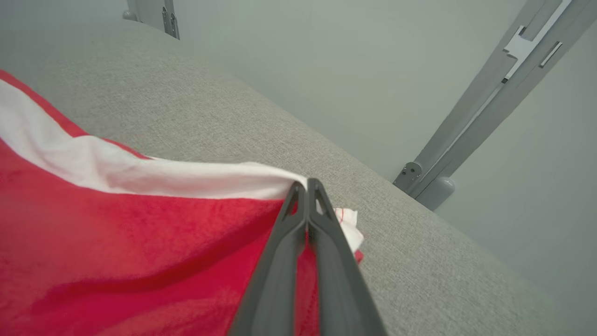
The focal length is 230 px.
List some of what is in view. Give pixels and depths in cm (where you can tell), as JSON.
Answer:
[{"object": "slanted grey metal post", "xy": [466, 126], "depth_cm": 39.3}, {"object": "shorts", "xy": [116, 233]}]

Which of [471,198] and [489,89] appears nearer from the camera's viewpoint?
[489,89]

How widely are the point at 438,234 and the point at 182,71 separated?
345mm

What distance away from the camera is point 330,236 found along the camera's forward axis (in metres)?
0.074

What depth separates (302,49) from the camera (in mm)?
532

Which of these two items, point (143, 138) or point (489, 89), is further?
point (489, 89)

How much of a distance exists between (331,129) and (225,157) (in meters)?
0.420

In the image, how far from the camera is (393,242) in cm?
18.2

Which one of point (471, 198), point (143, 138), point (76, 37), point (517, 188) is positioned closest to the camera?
point (143, 138)

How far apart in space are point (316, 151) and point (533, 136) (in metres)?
0.354

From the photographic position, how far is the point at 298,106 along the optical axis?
62.1 centimetres

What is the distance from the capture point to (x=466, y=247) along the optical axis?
0.208 m

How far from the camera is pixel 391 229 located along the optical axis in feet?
0.631

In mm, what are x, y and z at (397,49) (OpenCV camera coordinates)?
(176, -212, 405)

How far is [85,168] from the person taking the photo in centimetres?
13.9

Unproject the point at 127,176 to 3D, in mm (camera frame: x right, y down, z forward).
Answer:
(-103, 5, 136)

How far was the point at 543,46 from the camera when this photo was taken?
289 mm

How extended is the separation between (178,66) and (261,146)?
0.184 meters
